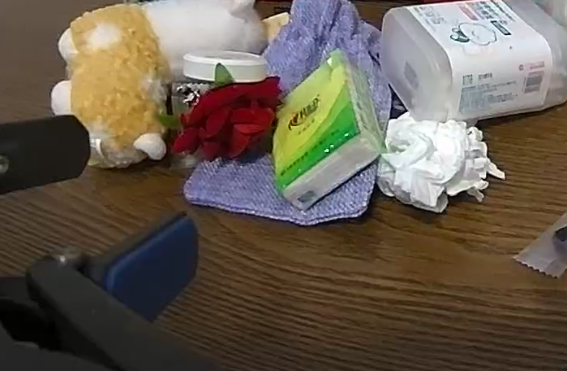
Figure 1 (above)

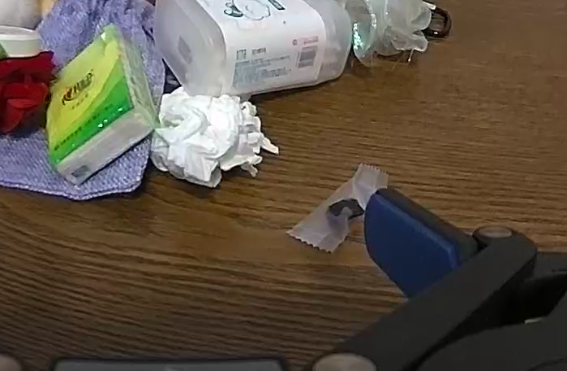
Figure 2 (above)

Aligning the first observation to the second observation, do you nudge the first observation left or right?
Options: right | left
left
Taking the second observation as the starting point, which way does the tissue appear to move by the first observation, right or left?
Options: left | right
right
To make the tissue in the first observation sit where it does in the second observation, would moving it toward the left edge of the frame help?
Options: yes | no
yes
